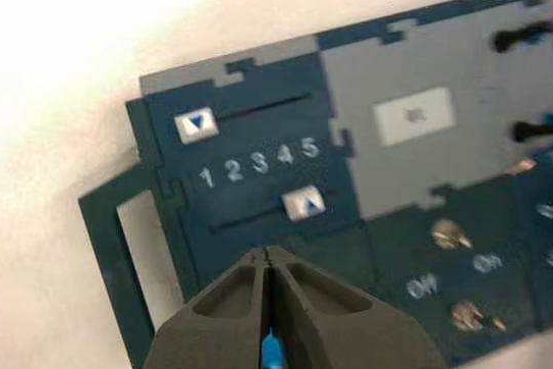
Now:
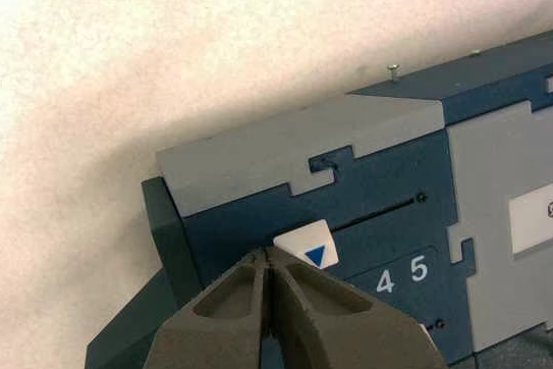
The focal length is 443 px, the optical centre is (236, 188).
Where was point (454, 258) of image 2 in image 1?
[335, 142]
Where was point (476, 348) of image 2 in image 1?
[362, 215]
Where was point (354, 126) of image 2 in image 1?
[255, 49]
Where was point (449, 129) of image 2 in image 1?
[323, 52]
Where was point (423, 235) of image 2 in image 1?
[309, 123]
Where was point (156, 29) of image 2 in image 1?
[144, 20]
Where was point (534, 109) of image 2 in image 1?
[382, 43]
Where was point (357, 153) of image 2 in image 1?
[258, 63]
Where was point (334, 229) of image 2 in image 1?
[245, 112]
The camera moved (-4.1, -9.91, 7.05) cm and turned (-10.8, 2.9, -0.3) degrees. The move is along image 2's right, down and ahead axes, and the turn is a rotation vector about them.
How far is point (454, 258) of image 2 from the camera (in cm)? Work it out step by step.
In image 1: (335, 142)
Lens distortion: small
With the camera's turn undone = (335, 142) rotated by (10.8, -2.9, 0.3) degrees = (315, 56)
Shift in y = 56 − 258 = -202 px
Pixels from centre = 56 − 188 = -132 px
Depth = (focal length × move down − pixels from centre × move ahead) / shift = (443 × (-9.91) − (-132) × 7.05) / (-202) = (-4390.13 − (-930.6)) / (-202) = -3459.53 / (-202) = 17.1 cm
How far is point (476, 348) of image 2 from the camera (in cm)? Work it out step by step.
In image 1: (362, 215)
Lens distortion: small
With the camera's turn undone = (362, 215) rotated by (10.8, -2.9, 0.3) degrees = (339, 132)
Shift in y = 132 − 348 = -216 px
Pixels from centre = 132 − 188 = -56 px
Depth = (focal length × move down − pixels from centre × move ahead) / shift = (443 × (-9.91) − (-56) × 7.05) / (-216) = (-4390.13 − (-394.8)) / (-216) = -3995.33 / (-216) = 18.5 cm
